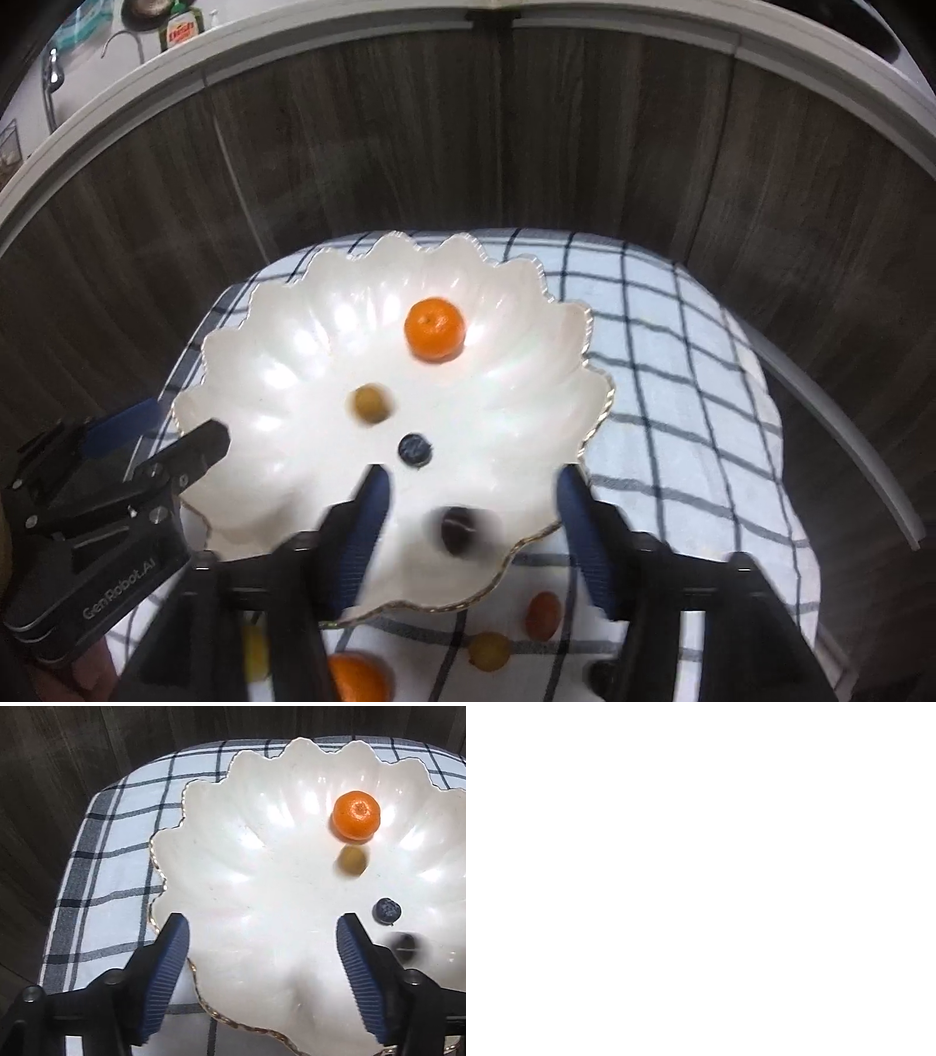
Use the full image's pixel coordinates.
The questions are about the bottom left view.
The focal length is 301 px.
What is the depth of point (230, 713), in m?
0.533
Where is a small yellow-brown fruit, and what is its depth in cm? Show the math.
Position in the image: (351, 861)
Edge pixels: (336, 860), (367, 862)
Apparent size = √((367 − 336)² + (862 − 860)²) = 31 px
Real size ≈ 2.9 cm
Distance from the camera = focal length × real size ÷ apparent size = 301 × 2.9 ÷ 31 = 28.2 cm
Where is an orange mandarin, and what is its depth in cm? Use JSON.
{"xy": [356, 817], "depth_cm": 26.2}
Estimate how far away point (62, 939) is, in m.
0.212
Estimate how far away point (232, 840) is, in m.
0.265
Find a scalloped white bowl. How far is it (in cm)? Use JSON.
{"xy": [246, 861], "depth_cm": 26.4}
